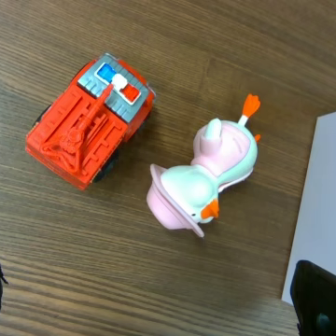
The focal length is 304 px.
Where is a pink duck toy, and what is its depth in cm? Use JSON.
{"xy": [206, 176], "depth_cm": 22.7}
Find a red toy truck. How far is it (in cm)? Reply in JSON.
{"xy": [91, 120], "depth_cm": 17.9}
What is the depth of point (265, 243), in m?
0.29
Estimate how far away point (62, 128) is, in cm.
17.7
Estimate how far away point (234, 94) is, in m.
0.29
